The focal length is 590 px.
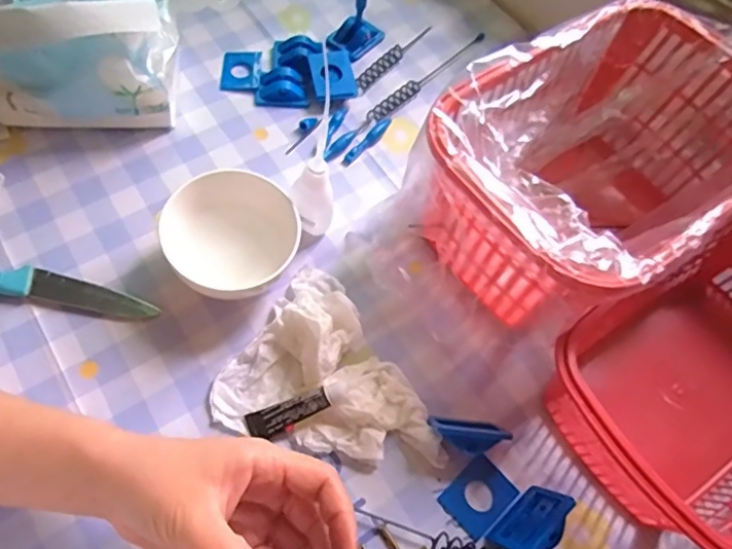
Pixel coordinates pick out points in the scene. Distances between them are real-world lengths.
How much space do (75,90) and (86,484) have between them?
280mm

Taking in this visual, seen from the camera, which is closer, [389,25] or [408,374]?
[408,374]

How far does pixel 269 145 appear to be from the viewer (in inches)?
18.10

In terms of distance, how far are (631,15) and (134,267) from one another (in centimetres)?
38.5

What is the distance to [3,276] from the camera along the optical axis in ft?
1.185

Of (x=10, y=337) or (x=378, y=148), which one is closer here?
(x=10, y=337)

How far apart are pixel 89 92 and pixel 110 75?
22 mm

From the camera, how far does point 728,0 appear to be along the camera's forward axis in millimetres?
438

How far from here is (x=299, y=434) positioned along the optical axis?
35.6cm

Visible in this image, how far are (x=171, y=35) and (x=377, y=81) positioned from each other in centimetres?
17.7

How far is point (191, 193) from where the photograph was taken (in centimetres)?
37.7

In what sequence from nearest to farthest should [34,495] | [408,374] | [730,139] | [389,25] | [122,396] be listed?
[34,495] < [122,396] < [408,374] < [730,139] < [389,25]

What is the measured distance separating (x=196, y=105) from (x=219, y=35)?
8.2cm

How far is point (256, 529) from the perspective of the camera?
0.285 meters

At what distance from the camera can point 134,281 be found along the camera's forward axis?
1.274 feet

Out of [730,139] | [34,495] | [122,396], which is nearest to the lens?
[34,495]

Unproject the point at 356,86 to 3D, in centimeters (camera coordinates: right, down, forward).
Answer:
(-0.9, -15.5, 48.9)

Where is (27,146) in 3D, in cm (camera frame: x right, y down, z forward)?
(-25.8, -9.8, 42.0)

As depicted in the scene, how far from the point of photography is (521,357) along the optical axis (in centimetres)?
41.2

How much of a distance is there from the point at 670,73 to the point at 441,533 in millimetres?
353

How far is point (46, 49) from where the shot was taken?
37.9cm

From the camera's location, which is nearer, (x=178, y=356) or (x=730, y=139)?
(x=178, y=356)

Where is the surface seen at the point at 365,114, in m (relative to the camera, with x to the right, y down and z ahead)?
(-0.002, -0.131, 0.486)
